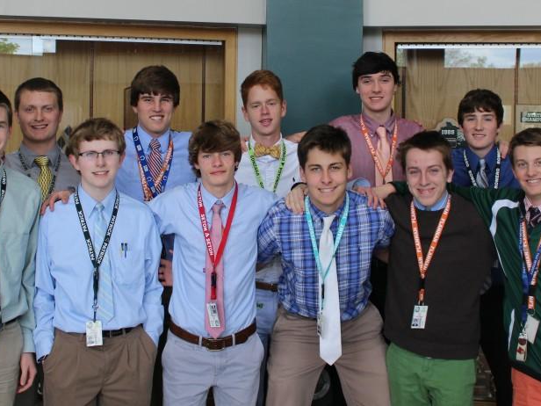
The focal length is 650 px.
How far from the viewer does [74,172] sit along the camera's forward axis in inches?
137

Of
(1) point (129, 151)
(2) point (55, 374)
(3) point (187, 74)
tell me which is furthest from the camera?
(3) point (187, 74)

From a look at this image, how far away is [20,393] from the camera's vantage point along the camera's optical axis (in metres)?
3.07

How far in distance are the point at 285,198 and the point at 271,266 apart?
1.44ft

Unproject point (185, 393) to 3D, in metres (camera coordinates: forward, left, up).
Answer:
(2.92, 0.38, -0.86)

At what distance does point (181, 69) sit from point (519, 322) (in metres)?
2.73

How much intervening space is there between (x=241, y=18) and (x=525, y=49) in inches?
75.6

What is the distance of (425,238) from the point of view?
2935mm

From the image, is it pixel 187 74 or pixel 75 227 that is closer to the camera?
pixel 75 227

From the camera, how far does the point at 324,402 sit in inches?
152

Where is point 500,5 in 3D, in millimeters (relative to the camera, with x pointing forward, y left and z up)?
(4131, -1464, 1257)

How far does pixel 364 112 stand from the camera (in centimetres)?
375

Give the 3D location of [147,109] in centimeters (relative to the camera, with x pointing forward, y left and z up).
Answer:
(351, 66, 51)

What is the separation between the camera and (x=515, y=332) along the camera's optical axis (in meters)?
2.86

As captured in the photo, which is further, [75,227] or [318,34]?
[318,34]

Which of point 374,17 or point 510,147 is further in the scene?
point 374,17

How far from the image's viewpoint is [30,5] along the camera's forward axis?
13.3 feet

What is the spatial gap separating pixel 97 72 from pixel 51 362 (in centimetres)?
227

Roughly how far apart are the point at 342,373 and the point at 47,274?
144cm

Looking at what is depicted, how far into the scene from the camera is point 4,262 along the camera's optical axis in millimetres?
2829

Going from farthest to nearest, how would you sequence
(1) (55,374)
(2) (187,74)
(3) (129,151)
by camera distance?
(2) (187,74), (3) (129,151), (1) (55,374)

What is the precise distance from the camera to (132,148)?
3.53 meters

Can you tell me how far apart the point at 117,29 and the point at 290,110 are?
49.8 inches
